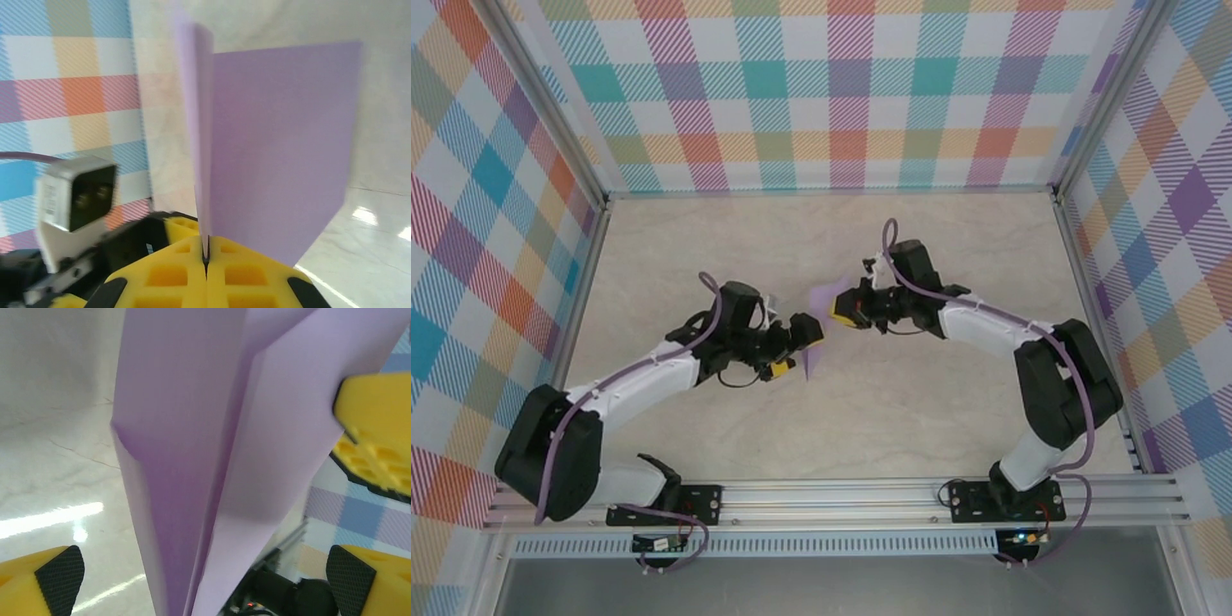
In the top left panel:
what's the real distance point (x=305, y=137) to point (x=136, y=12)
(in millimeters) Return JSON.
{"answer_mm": 489}
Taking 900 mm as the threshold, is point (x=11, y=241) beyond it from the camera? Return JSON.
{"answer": false}
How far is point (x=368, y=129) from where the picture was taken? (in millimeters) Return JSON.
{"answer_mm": 160}
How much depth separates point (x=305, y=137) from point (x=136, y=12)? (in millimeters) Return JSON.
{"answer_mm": 345}
